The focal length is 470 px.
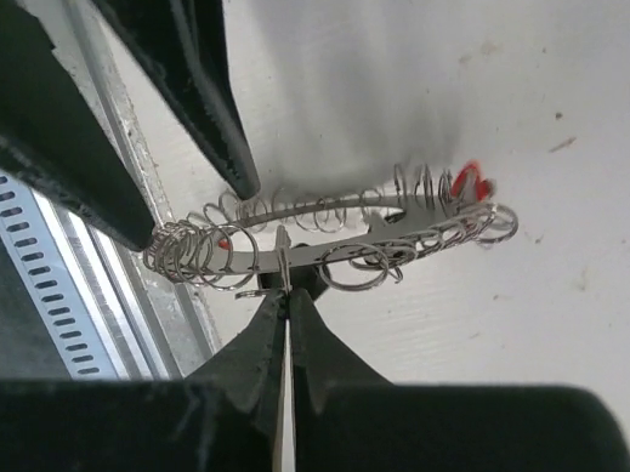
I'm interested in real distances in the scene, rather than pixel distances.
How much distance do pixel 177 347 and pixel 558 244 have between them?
26.1 cm

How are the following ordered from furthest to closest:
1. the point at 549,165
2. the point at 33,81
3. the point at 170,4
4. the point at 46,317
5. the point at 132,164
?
the point at 46,317, the point at 132,164, the point at 549,165, the point at 33,81, the point at 170,4

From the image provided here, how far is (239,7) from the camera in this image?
0.255m

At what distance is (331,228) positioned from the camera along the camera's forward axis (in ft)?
0.963

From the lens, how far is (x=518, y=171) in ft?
0.897

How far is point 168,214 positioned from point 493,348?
22.9 cm

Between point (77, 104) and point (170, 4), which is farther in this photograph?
point (77, 104)

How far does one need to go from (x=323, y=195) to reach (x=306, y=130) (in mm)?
40

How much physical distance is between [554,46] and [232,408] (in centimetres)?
27.3

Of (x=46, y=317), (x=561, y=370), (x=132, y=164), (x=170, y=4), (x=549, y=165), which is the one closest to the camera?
(x=170, y=4)

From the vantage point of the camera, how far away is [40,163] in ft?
0.307

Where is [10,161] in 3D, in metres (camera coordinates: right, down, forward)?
(-0.061, -0.015, 0.090)

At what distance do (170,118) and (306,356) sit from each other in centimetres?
22.7

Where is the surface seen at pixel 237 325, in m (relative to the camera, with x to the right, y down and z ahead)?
(-0.054, 0.062, 0.324)

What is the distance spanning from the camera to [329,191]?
28.6 centimetres

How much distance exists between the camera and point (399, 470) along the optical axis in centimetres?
3.1

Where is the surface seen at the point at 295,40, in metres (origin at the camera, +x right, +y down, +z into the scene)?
(-0.011, -0.107, 0.258)

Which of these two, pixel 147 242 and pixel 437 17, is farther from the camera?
pixel 437 17

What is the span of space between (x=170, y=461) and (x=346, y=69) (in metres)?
0.256

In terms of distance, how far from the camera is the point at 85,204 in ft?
0.340

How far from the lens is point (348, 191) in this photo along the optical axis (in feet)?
0.935

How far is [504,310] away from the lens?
303 millimetres

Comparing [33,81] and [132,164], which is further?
[132,164]
